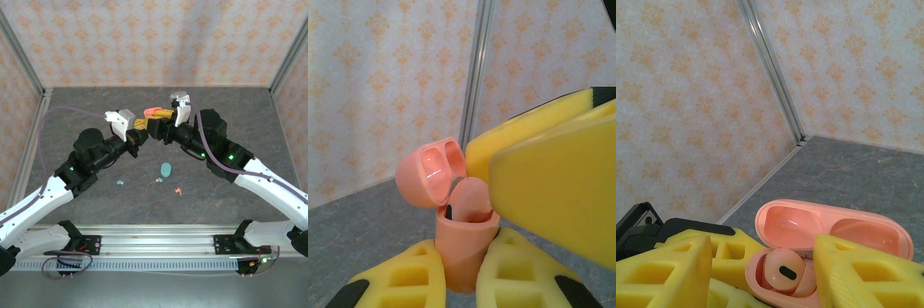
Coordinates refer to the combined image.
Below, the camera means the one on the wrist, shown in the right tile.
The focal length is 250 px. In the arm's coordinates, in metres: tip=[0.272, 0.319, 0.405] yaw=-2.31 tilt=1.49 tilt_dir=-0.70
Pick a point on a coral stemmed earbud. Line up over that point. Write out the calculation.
Coral stemmed earbud: at (783, 269)
Where the gripper would land: (775, 265)
Error right in the picture ≈ 0.003 m
Error up in the picture ≈ -0.002 m
Picture right, in the arm's axes = (cos(yaw), sin(yaw)) = (cos(-2.31), sin(-2.31)) = (-0.674, -0.739)
Picture up, in the arm's axes = (-sin(yaw), cos(yaw)) = (0.739, -0.674)
Move = error right × picture right + error up × picture up = 0.003 × (-0.674, -0.739) + (-0.002) × (0.739, -0.674) = (-0.004, -0.001) m
Goal = tip + move = (0.272, 0.319) + (-0.004, -0.001) = (0.268, 0.318) m
Length of the move = √((-0.004)² + (-0.001)²) = 0.004 m
Already lined up (within 0.02 m)? 0.004 < 0.02, so yes
